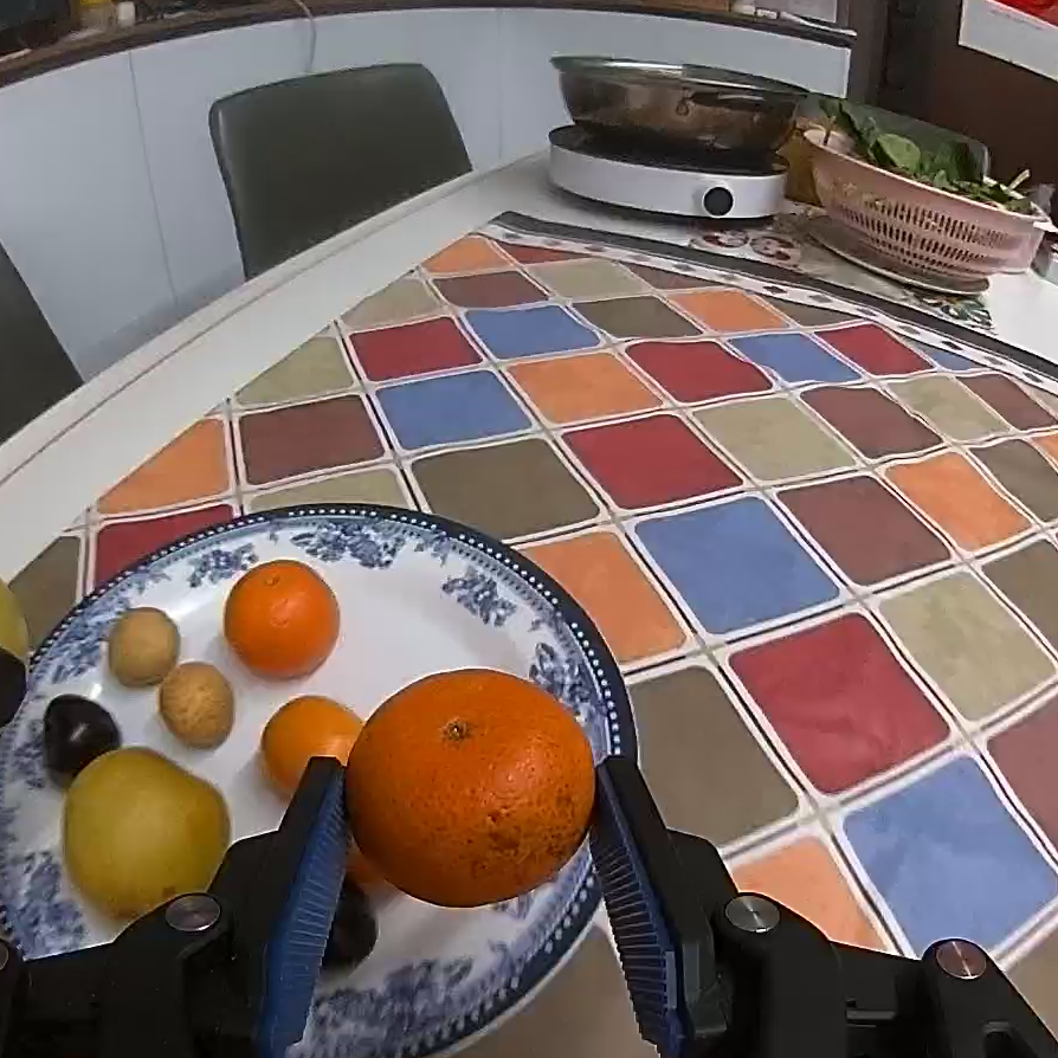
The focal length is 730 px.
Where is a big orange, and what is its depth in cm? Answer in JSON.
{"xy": [470, 787], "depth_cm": 9.8}
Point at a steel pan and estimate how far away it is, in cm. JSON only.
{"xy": [668, 121], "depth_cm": 53.2}
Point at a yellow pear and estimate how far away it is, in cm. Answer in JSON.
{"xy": [143, 832], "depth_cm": 16.3}
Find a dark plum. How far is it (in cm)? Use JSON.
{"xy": [79, 736], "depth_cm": 20.6}
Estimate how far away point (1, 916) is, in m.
0.169
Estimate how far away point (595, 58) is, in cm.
65.2
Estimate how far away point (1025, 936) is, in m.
0.163
